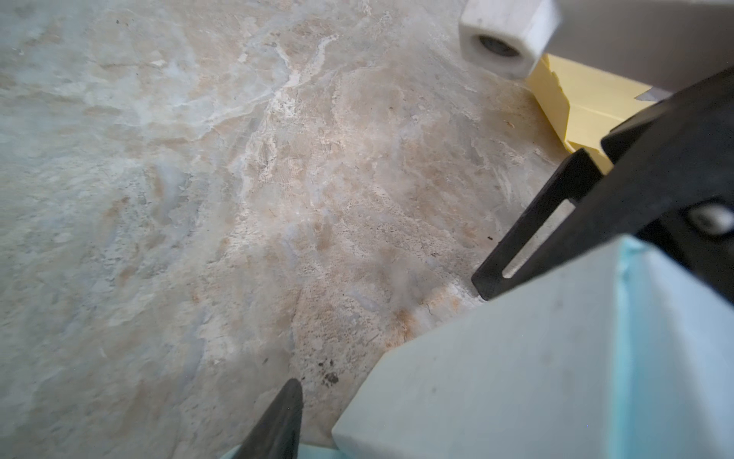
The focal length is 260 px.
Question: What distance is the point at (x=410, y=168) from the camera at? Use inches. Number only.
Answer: 7.3

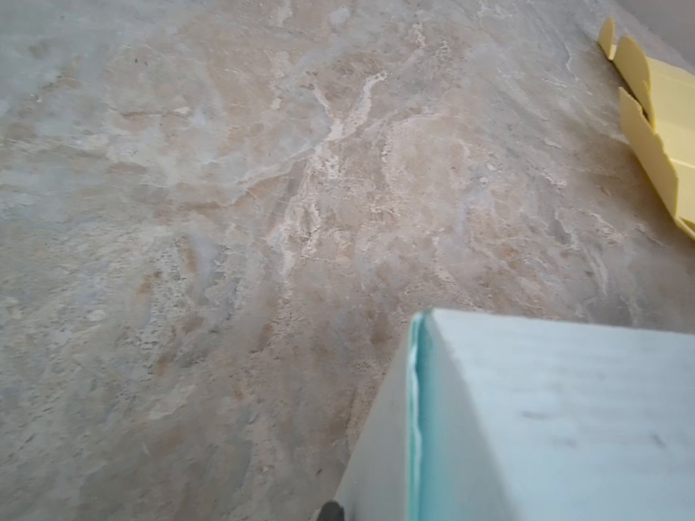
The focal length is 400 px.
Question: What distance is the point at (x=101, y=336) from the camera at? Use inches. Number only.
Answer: 6.0

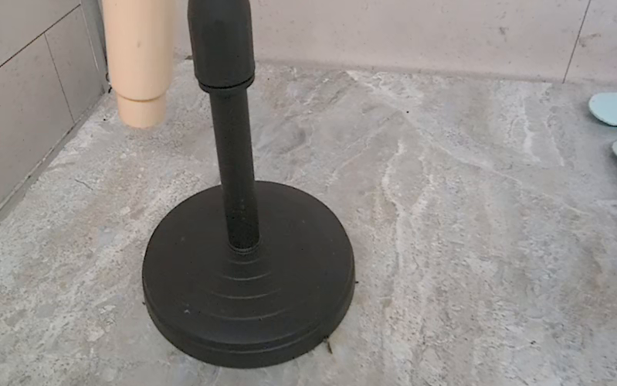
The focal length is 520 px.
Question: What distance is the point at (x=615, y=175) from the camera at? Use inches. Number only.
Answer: 13.6

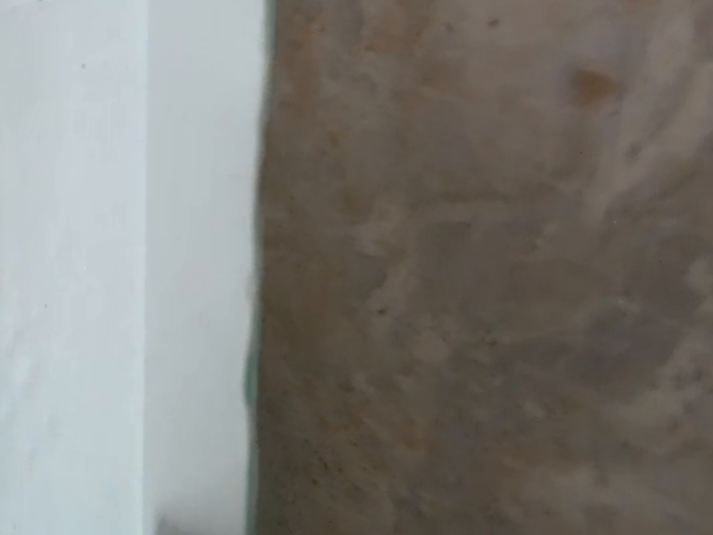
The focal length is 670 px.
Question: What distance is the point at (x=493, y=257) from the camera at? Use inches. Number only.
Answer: 3.8

